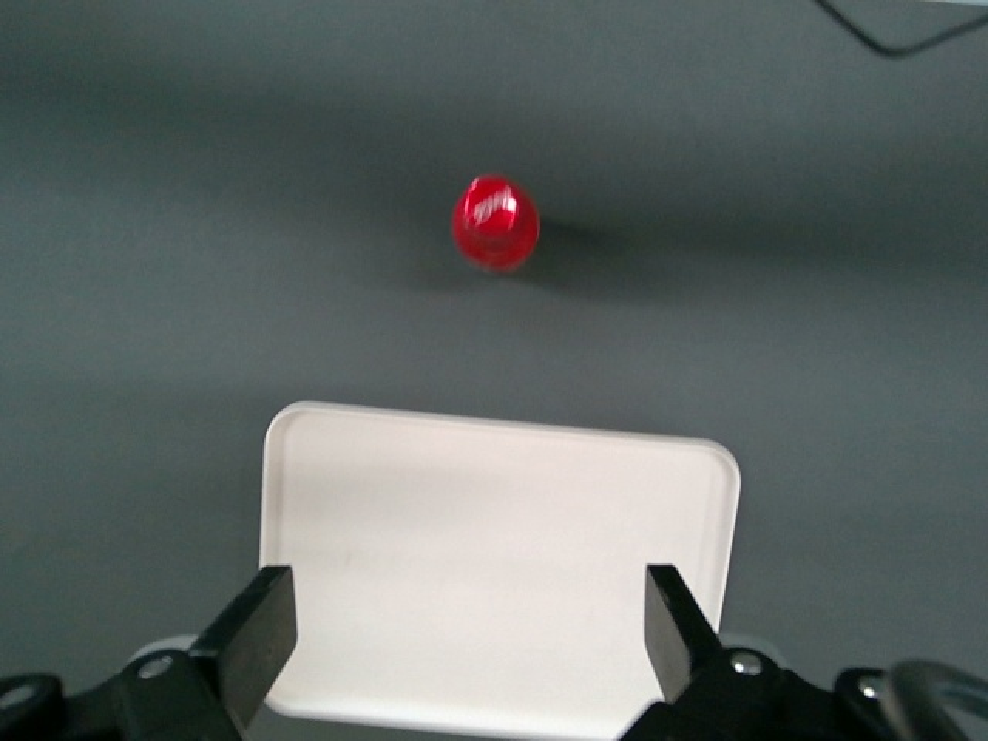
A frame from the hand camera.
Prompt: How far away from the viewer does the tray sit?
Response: About 484 mm.

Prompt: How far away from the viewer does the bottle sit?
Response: About 328 mm.

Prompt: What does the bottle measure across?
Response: I'd say 54 mm.

